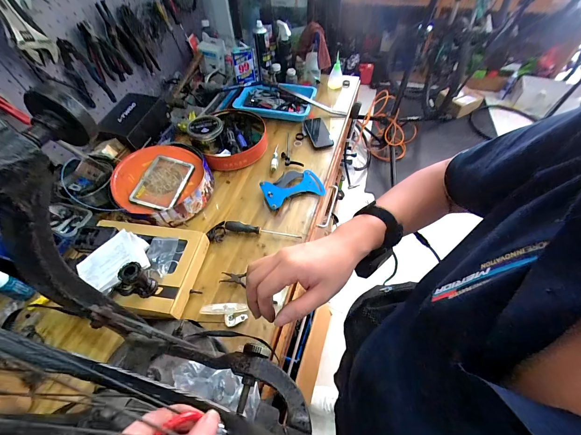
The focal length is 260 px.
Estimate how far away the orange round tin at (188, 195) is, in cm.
81.1
